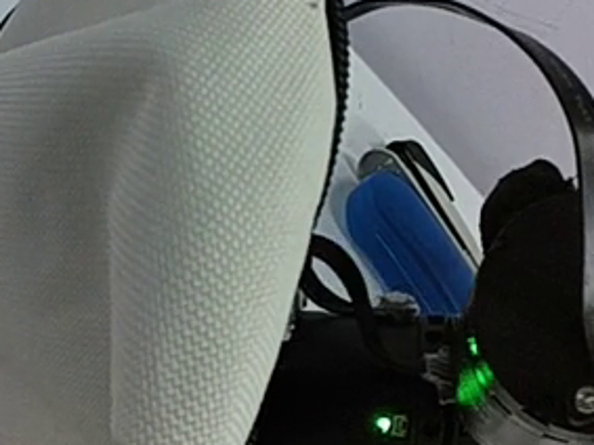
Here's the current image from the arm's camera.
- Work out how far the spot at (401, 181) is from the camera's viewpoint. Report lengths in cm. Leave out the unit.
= 52.3
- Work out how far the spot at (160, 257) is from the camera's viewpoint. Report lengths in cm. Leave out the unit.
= 7.7
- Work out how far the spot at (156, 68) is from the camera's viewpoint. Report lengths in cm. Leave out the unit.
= 8.6
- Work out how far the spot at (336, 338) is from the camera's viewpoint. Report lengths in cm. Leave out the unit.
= 21.7
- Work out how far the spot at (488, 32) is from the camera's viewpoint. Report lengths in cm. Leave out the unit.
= 60.1
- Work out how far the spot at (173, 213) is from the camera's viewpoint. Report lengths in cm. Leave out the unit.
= 7.8
